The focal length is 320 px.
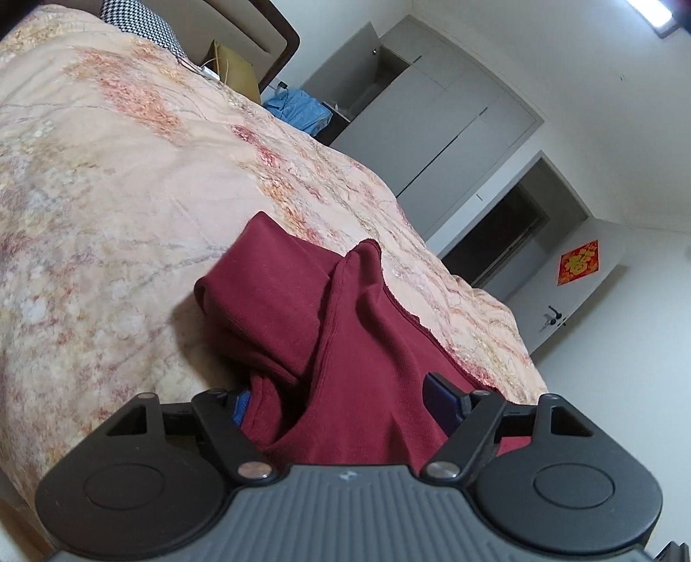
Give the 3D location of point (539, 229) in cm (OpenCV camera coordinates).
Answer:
(253.5, -94.3, 372.4)

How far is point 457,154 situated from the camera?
258.5 centimetres

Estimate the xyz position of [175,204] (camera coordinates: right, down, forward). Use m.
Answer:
(-0.108, -0.058, 0.169)

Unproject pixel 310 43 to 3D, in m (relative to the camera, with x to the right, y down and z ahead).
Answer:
(-0.320, -1.997, 1.906)

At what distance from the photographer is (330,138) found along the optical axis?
2.815m

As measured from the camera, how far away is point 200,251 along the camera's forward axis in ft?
0.537

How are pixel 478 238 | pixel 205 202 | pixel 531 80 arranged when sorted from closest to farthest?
pixel 205 202 → pixel 531 80 → pixel 478 238

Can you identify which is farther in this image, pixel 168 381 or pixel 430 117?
pixel 430 117

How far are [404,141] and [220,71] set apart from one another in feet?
6.189

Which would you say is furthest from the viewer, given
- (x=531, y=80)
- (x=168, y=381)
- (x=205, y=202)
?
(x=531, y=80)

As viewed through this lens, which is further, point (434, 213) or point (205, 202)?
point (434, 213)

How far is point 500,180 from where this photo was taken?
257.5cm

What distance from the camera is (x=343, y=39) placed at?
82.84 inches

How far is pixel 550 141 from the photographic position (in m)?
2.361

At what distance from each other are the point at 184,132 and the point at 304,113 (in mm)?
2382

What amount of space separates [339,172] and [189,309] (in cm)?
128.8

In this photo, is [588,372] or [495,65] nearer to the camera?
[588,372]

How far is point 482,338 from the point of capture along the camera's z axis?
25.98 inches

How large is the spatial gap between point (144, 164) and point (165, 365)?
0.473 ft

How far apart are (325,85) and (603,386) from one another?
11.049 feet

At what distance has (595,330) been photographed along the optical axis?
6.636 feet

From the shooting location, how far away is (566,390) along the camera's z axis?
1.917m

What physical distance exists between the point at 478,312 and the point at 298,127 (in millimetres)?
2016
